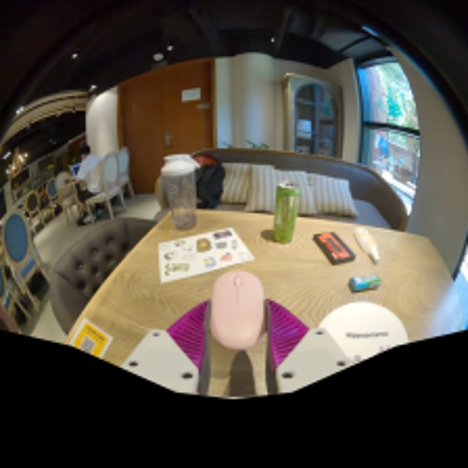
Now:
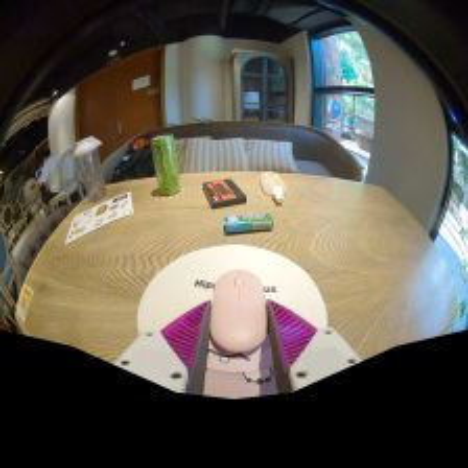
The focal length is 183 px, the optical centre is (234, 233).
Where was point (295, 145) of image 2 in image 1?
[351, 183]
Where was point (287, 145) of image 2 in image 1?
[345, 183]
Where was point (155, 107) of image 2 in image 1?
[206, 123]
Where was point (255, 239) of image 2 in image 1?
[370, 296]
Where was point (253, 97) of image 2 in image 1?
[306, 125]
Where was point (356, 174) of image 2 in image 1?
[403, 219]
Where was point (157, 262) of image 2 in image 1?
[309, 318]
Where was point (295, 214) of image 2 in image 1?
[386, 272]
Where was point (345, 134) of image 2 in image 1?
[392, 174]
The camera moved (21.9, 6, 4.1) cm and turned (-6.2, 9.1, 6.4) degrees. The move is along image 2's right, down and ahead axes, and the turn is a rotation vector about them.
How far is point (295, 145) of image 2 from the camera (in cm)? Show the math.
Same point in image 1: (351, 183)
Lens distortion: too large to triangulate
Depth by eye ≈ 127.4 cm
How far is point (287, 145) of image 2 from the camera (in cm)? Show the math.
Same point in image 1: (345, 183)
Lens distortion: too large to triangulate
Depth by eye ≈ 121.5 cm
